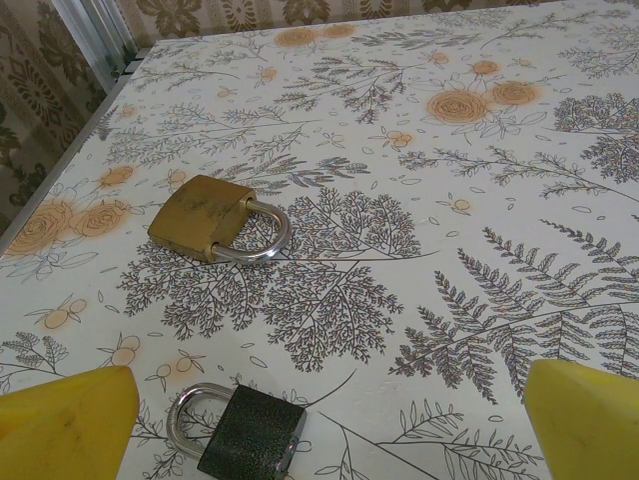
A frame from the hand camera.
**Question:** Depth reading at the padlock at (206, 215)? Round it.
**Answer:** ~20 centimetres

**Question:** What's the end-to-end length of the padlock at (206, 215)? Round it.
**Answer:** ~7 centimetres

